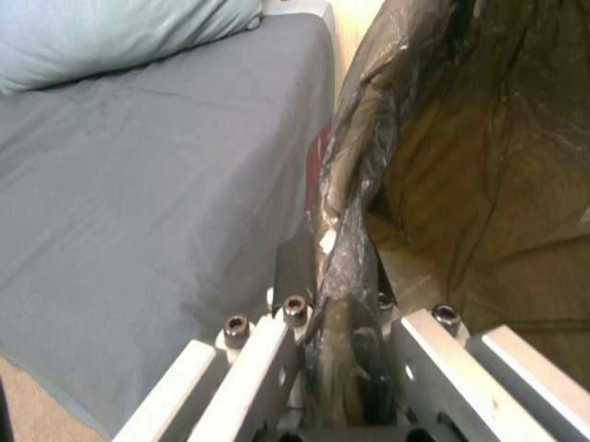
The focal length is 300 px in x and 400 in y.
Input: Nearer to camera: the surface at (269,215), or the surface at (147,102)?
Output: The closer one is the surface at (269,215).
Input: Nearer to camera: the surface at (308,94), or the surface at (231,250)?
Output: The closer one is the surface at (231,250).
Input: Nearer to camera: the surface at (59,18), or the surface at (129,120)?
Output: The closer one is the surface at (129,120).
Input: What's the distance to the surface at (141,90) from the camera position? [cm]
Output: Estimated at 59.5 cm.
